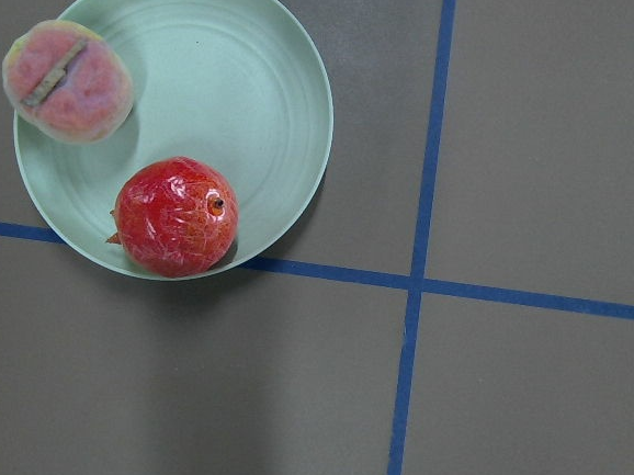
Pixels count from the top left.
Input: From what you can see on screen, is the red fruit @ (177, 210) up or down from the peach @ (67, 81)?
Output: down
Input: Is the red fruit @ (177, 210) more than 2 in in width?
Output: Yes
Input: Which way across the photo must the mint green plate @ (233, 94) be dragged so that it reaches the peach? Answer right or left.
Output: left
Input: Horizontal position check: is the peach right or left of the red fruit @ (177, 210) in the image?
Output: left
